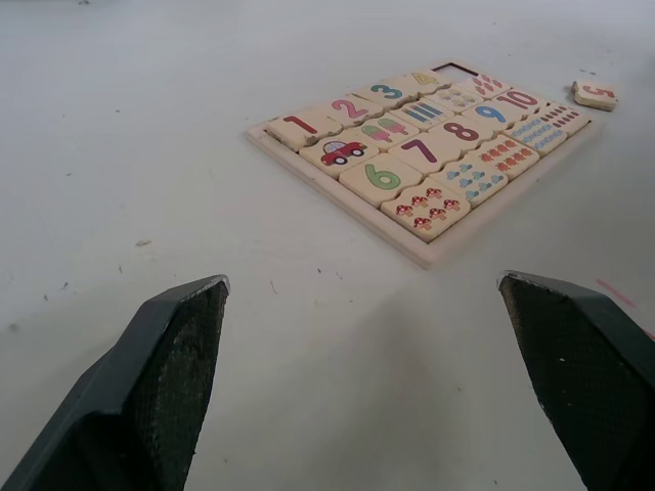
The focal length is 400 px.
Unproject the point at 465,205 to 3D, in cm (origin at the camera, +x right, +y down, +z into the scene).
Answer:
(6.4, -1.8, 18.6)

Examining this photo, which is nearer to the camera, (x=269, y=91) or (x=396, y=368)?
(x=396, y=368)

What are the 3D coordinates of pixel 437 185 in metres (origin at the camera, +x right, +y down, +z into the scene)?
(0.053, -0.028, 0.193)

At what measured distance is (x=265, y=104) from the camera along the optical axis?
0.786 feet

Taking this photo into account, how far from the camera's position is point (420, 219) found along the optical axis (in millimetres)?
175

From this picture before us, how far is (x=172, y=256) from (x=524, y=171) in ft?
0.594

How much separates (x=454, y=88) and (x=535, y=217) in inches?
5.04

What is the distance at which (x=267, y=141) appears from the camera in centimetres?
21.1

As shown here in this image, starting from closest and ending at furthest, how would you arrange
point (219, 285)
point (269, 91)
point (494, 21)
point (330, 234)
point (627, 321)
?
1. point (627, 321)
2. point (219, 285)
3. point (330, 234)
4. point (269, 91)
5. point (494, 21)

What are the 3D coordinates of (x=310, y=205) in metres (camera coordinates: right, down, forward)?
(-0.007, -0.017, 0.180)

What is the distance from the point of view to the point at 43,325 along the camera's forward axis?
0.416ft

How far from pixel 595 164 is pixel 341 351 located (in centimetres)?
19.8

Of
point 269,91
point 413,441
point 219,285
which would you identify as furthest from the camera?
point 269,91

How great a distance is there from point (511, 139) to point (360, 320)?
0.159 meters

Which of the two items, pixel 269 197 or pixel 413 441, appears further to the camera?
pixel 269 197

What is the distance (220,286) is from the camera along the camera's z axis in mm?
92

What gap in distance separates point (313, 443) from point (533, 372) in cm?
6.0

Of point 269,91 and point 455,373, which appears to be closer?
point 455,373

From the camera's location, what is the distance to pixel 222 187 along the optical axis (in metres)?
0.183

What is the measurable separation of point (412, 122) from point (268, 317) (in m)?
0.156

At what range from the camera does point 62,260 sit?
14.5cm

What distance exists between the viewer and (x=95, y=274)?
0.142 meters

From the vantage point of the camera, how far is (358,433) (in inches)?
4.47
